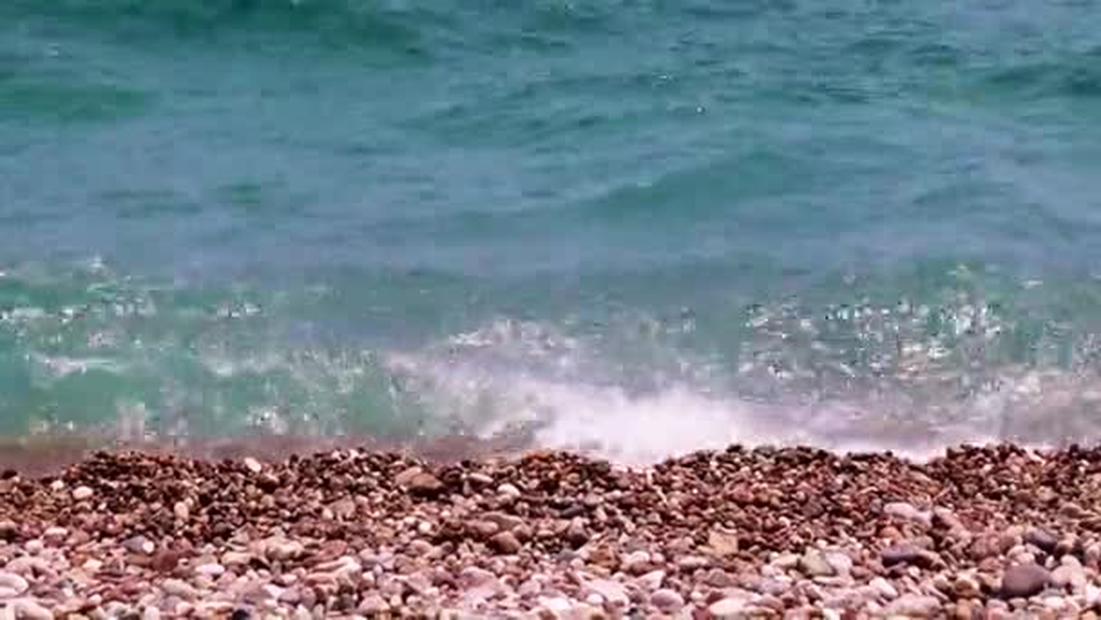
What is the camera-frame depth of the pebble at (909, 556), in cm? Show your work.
Opposite edges: (880, 555), (938, 558)
True span parallel to the image plane ≈ 19.9 cm
Span in pixels = sqrt((938 - 880)^2 + (558 - 555)^2) = 58 px
Focal length ≈ 1730 px
Distance from the camera = focal length * true span / span in pixels = 1730 * 19.9 / 58 = 593.6 cm
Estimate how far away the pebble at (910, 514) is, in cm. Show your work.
Opposite edges: (884, 505), (931, 519)
True span parallel to the image plane ≈ 18.0 cm
Span in pixels = sqrt((931 - 884)^2 + (519 - 505)^2) = 49 px
Distance from the camera = focal length * true span / span in pixels = 1730 * 18.0 / 49 = 635.5 cm
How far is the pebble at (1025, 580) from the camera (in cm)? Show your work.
Opposite edges: (1001, 582), (1051, 579)
True span parallel to the image plane ≈ 16.3 cm
Span in pixels = sqrt((1051 - 1001)^2 + (582 - 579)^2) = 50 px
Distance from the camera = focal length * true span / span in pixels = 1730 * 16.3 / 50 = 564.0 cm
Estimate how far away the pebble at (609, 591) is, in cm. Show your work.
Opposite edges: (585, 589), (628, 595)
True span parallel to the image plane ≈ 13.9 cm
Span in pixels = sqrt((628 - 585)^2 + (595 - 589)^2) = 43 px
Distance from the camera = focal length * true span / span in pixels = 1730 * 13.9 / 43 = 559.2 cm
